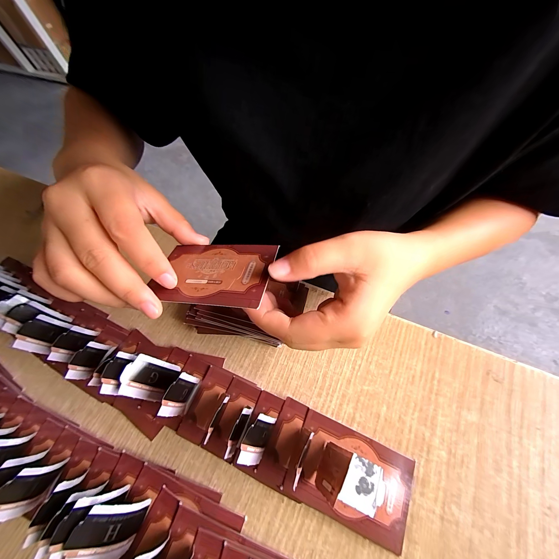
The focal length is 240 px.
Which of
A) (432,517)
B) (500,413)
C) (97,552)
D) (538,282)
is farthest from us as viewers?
(538,282)

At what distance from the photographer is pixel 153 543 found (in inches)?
6.23

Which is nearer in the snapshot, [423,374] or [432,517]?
[432,517]

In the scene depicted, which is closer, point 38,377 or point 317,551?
point 317,551

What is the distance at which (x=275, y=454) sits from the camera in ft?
0.578

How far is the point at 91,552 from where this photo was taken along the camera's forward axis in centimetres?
13.7

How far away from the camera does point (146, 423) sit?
197 millimetres

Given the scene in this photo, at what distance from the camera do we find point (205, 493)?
173mm

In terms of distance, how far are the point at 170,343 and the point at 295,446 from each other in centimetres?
14.4

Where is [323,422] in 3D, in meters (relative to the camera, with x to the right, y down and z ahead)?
(0.034, 0.110, 0.183)

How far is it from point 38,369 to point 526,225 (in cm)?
48.6

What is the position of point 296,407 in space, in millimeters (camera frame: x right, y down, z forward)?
(14, 101, 189)

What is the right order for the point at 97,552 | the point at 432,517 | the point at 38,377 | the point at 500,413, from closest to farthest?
the point at 97,552, the point at 432,517, the point at 500,413, the point at 38,377

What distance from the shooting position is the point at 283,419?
18.6 cm

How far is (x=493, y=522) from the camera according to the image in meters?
0.157

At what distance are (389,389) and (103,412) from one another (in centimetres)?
24.5

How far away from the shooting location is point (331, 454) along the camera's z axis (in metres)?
0.166

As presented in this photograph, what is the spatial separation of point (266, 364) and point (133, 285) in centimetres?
12.9

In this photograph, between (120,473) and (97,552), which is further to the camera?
(120,473)

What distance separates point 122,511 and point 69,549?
0.025 metres

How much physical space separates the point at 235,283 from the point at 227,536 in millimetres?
169

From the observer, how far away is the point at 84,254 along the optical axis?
5.06 inches

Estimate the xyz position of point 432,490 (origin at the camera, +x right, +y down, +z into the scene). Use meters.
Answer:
(0.107, 0.147, 0.167)
